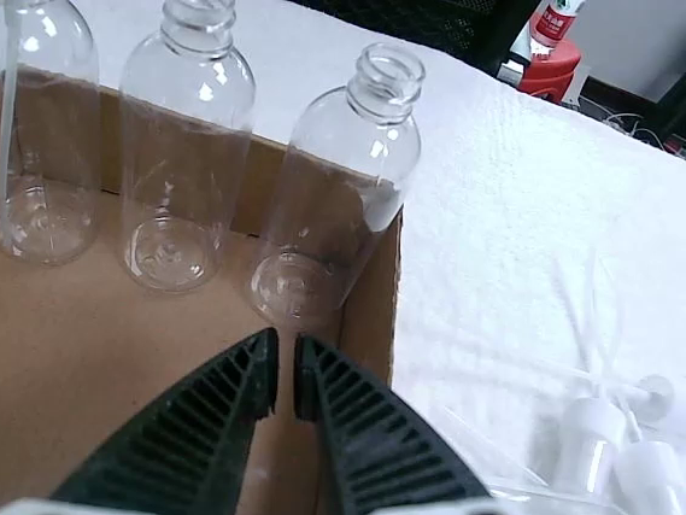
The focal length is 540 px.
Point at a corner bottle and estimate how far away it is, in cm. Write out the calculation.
Position in the image: (330, 193)
Endpoints: (281, 167), (402, 204)
Apparent size = √((402 − 281)² + (204 − 167)²) = 127 px
Real size ≈ 4.4 cm
Depth = focal length × real size / apparent size = 540 × 4.4 / 127 = 18.7 cm
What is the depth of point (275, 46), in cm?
39.0
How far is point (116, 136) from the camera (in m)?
0.22
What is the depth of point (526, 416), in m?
0.25
